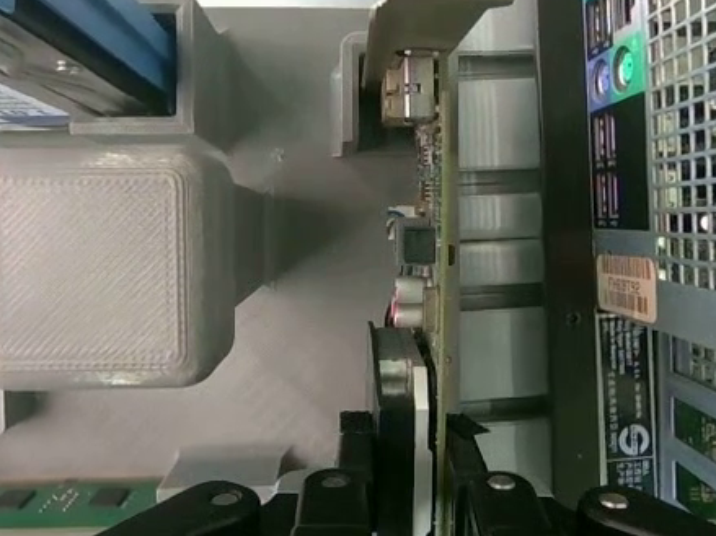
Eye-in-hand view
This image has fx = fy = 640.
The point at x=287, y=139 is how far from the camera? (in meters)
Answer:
It's roughly 0.214 m from the lens.
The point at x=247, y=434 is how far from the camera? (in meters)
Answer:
It's roughly 0.221 m from the lens.
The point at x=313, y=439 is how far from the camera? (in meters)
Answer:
It's roughly 0.222 m from the lens.
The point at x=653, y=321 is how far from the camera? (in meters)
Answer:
It's roughly 0.171 m from the lens.
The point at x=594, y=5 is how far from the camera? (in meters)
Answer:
It's roughly 0.192 m from the lens.
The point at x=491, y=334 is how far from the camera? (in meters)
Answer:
It's roughly 0.227 m from the lens.
